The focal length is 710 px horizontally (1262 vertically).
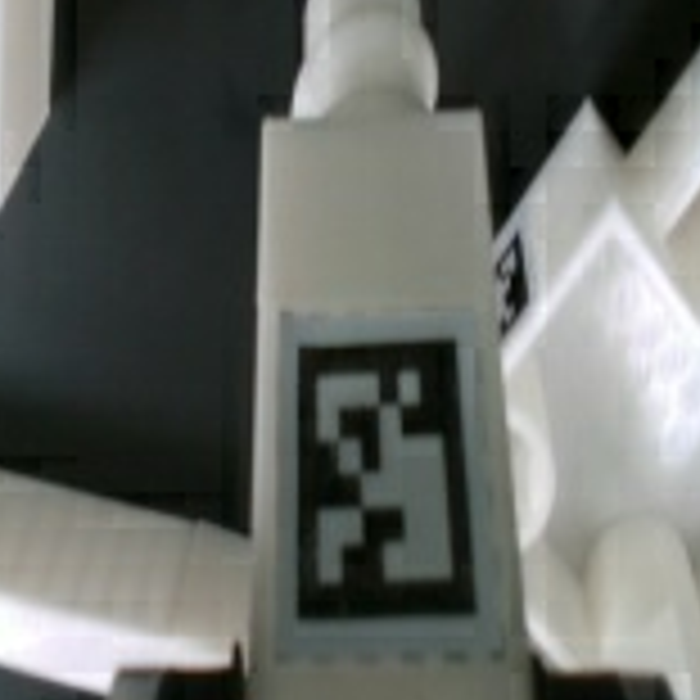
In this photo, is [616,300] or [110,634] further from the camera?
[110,634]

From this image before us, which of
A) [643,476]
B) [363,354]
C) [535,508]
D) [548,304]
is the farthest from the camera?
[643,476]

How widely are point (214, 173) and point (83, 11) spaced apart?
4.2 cm

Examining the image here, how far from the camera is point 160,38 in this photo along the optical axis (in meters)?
0.190

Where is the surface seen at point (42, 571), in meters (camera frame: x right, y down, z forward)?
(-0.099, 0.040, 0.229)

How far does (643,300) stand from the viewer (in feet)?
0.661

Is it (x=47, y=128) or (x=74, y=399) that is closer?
(x=47, y=128)

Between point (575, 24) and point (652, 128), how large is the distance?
0.024 m

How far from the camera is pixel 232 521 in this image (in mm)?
247

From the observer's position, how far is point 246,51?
18.9 centimetres

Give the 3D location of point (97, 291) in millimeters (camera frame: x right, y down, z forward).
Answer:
(-78, -10, 219)

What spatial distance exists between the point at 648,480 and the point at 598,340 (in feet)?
0.116

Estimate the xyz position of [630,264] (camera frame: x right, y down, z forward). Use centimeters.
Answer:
(7.6, -1.3, 19.6)

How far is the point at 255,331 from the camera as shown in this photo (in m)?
0.219

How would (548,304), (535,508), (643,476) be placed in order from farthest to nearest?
(643,476), (535,508), (548,304)

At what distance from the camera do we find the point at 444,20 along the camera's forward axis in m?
0.183

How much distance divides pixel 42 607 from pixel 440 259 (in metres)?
0.185

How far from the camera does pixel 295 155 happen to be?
87 mm

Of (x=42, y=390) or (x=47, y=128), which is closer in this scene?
(x=47, y=128)

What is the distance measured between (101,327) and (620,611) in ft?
0.551

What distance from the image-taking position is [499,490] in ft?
0.246

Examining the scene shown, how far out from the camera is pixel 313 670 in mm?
70
